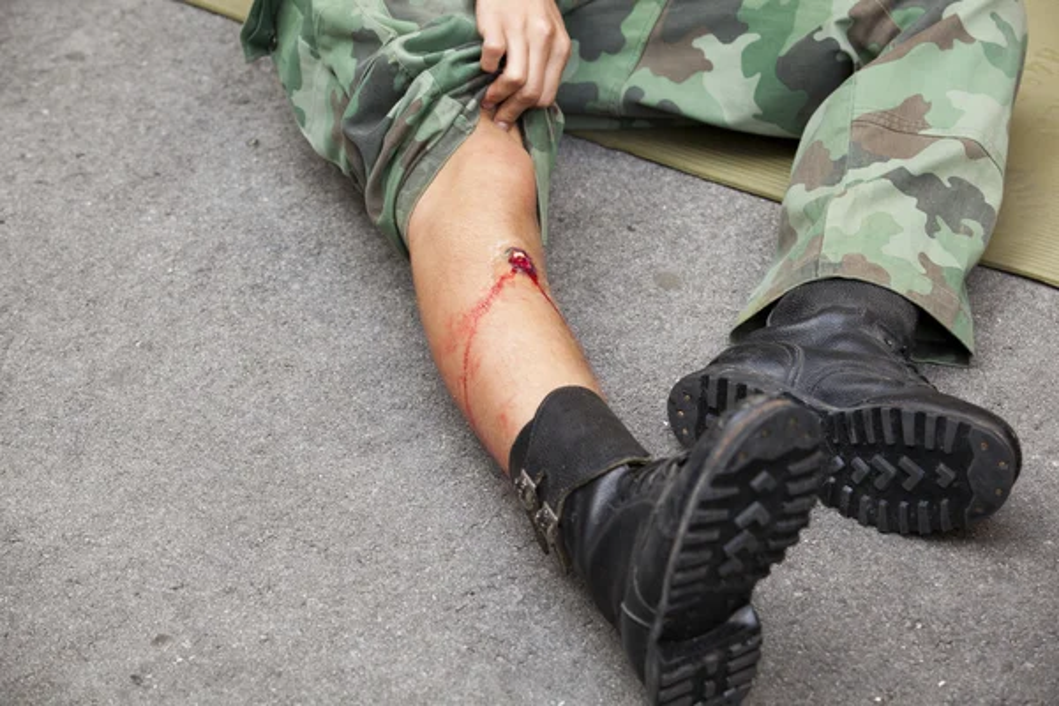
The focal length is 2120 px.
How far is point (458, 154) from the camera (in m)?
1.784
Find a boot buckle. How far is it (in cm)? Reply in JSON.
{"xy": [542, 519], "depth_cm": 158.1}
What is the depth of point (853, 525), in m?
1.684
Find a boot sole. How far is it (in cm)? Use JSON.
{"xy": [881, 458], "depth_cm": 162.8}
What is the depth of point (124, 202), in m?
2.080
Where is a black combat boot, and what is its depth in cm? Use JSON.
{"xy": [863, 410], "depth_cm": 161.6}
